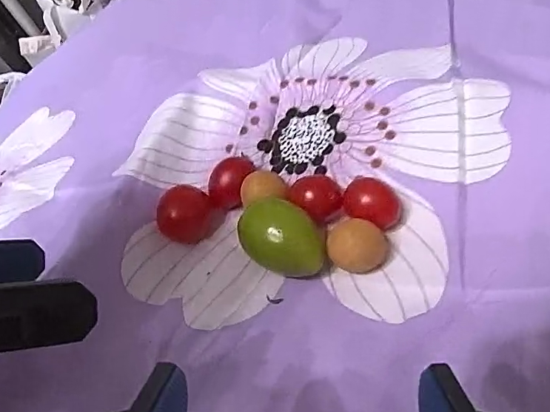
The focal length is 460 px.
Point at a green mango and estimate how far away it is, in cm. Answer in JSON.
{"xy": [278, 235], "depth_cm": 20.2}
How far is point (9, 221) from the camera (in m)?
0.277
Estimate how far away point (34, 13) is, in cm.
112.2
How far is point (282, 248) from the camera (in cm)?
20.1
